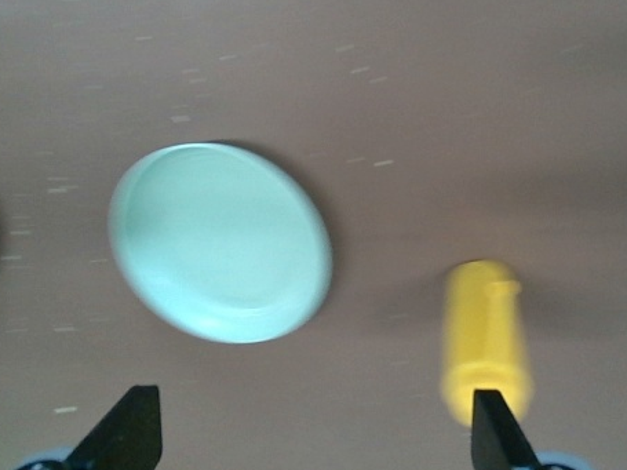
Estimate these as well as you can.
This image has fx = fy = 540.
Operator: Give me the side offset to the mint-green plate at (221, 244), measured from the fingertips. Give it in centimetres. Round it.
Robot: 11 centimetres to the left
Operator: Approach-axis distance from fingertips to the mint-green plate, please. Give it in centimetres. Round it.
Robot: ~33 centimetres
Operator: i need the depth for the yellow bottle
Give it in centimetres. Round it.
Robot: ~35 centimetres
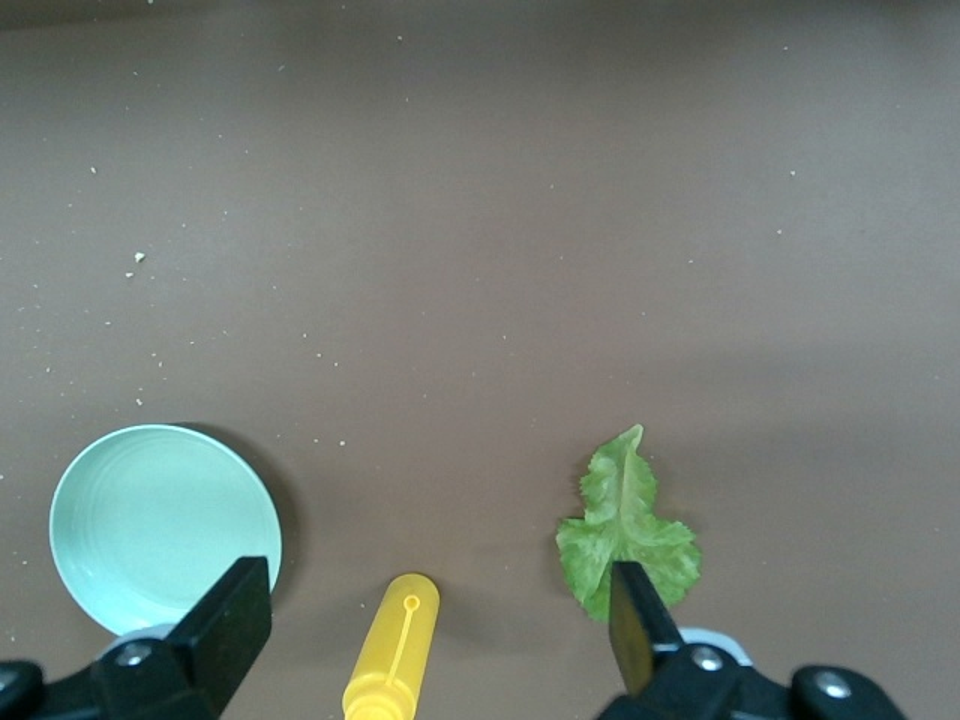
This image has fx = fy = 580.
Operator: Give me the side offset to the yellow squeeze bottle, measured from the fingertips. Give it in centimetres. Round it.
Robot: 5 centimetres to the left
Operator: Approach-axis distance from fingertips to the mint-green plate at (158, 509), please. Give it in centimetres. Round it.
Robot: ~33 centimetres
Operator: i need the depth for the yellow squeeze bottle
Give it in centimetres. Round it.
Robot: ~37 centimetres
